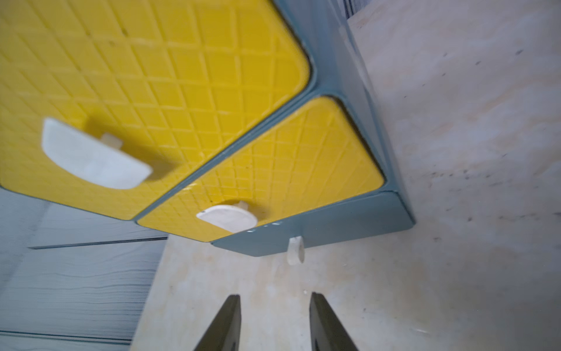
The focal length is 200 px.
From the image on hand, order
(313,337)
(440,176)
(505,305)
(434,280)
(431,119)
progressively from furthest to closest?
1. (431,119)
2. (440,176)
3. (434,280)
4. (505,305)
5. (313,337)

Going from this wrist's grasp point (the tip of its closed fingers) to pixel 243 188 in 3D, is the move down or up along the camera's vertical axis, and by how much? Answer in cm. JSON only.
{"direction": "up", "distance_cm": 4.8}

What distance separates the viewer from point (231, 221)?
12.9 centimetres

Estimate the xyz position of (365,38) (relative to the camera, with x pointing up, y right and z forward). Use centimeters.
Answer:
(19.3, 12.7, 28.0)

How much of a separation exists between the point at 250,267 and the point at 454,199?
22.4 centimetres

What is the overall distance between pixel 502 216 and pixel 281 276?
0.620 feet

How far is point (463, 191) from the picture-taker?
146 mm

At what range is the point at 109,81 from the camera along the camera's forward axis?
2.46 inches

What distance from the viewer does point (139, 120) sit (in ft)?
0.24

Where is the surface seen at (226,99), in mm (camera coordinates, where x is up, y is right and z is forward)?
(26, -17, 66)

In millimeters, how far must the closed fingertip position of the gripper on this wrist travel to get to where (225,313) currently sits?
27

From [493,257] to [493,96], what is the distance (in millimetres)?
117

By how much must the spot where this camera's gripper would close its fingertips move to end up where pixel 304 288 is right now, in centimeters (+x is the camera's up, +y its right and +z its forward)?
(-4.9, 2.7, 10.6)

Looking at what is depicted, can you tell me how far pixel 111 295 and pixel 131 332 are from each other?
0.309 ft

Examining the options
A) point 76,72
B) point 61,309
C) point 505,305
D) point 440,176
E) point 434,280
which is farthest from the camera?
point 61,309

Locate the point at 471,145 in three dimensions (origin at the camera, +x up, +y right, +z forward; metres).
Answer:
(0.028, 0.152, 0.153)

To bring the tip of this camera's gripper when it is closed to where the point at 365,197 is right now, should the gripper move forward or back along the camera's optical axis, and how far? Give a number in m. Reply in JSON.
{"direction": "forward", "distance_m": 0.025}

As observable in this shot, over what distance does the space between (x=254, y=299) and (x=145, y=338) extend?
30.3cm

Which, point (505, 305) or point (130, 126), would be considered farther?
point (505, 305)

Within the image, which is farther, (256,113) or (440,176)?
(440,176)

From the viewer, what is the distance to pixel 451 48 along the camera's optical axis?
0.633 feet

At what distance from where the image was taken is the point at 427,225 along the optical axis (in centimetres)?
15.3

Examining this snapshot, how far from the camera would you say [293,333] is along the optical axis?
19.1cm

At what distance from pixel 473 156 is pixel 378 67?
151 mm

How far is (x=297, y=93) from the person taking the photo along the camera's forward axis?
6.3 cm

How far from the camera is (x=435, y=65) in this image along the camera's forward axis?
0.20 meters
